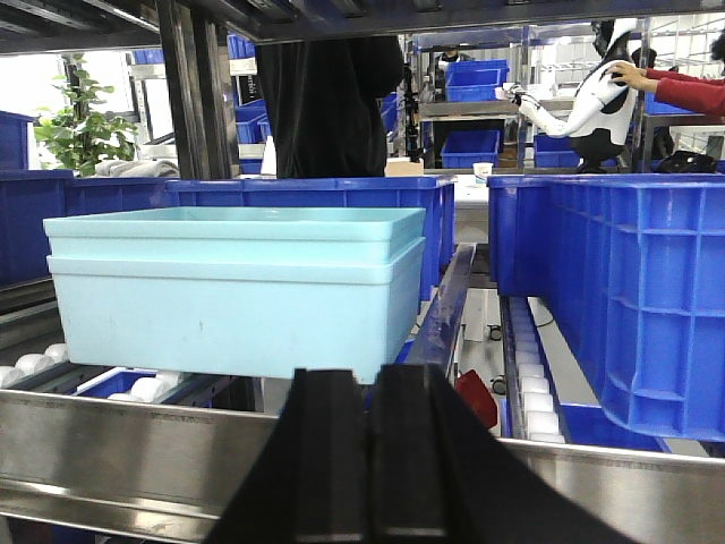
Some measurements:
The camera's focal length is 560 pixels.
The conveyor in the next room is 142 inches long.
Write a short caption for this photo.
Plastic bins on a roller rack
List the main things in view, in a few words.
Plastic bins, metal rails, white rollers, shelves, a plant
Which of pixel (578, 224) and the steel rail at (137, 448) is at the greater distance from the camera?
Pixel (578, 224)
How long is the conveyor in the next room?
The conveyor in the next room is 142 inches long.
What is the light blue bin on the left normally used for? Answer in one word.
Storage
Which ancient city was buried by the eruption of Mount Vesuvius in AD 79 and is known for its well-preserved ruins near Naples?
The city was Pompeii.
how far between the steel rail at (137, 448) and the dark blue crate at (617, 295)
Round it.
13 inches
